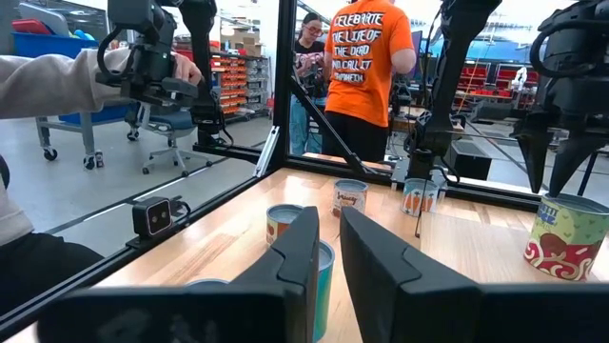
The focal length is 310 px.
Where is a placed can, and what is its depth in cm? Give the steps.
Position in the image: (349, 190)
Edge pixels: (334, 197), (365, 200)
Size in the image = sqrt((365 - 334)^2 + (200 - 197)^2) = 31 px
True size: about 5.7 cm
Distance from the camera = focal length * true size / size in the image = 310 * 5.7 / 31 = 57.0 cm
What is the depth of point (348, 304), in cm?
33.1
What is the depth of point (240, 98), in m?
5.104
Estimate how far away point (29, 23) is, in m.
2.969
